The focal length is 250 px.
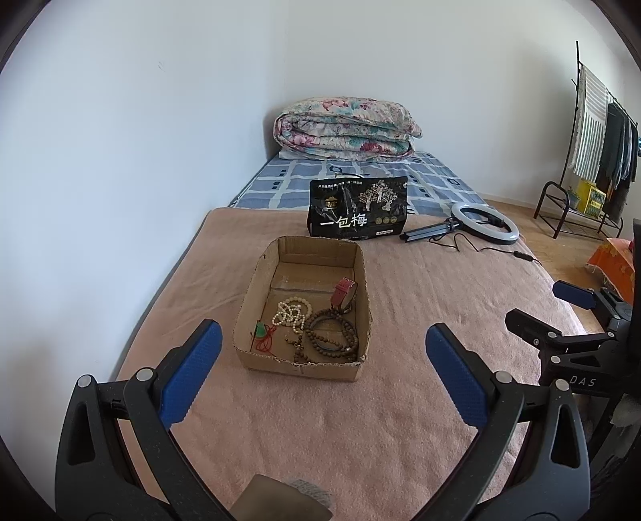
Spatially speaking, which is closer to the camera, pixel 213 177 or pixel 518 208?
pixel 213 177

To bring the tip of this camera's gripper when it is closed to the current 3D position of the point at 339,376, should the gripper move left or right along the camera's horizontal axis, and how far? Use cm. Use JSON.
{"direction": "right", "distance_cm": 2.4}

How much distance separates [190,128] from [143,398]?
2.053 ft

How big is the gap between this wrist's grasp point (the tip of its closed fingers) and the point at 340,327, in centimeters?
26.2

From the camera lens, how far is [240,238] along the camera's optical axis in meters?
0.580

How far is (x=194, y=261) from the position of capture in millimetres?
500

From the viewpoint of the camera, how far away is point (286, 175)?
3.295 ft

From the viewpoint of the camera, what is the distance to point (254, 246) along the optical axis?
0.556 meters

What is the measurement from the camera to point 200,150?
565 mm

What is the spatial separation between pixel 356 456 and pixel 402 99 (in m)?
1.799

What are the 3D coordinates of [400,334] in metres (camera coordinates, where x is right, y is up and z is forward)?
(0.127, -0.131, 0.369)

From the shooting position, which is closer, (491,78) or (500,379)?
(500,379)

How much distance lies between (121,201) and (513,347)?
2.420ft

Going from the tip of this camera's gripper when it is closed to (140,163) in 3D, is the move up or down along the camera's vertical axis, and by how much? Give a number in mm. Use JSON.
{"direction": "up", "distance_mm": 201}

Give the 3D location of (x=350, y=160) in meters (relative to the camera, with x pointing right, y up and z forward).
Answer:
(0.149, 0.470, 1.190)

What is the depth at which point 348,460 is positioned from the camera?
0.214 metres

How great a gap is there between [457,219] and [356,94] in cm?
120.3

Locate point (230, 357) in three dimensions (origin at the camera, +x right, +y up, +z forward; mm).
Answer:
(-135, -156, 327)

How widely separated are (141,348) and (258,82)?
1092 millimetres

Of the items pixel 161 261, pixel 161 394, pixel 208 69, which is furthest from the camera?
pixel 208 69

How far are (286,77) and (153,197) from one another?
139.9cm

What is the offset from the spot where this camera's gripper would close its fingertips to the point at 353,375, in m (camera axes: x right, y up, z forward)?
(0.040, -0.121, 0.153)

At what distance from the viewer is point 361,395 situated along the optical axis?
289mm

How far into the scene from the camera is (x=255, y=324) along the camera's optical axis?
0.367 metres

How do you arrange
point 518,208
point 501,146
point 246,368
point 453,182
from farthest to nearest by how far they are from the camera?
1. point 518,208
2. point 501,146
3. point 453,182
4. point 246,368

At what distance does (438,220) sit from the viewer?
2.231ft

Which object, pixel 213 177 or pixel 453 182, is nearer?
pixel 213 177
